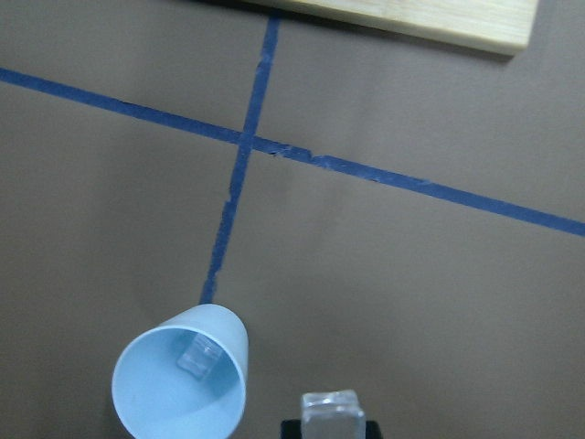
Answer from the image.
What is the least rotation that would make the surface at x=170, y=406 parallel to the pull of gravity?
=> ~7 degrees
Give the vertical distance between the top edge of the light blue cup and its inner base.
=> ~0.077 meters
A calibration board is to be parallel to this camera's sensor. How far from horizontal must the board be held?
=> ~5 degrees
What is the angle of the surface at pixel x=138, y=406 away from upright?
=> ~7 degrees
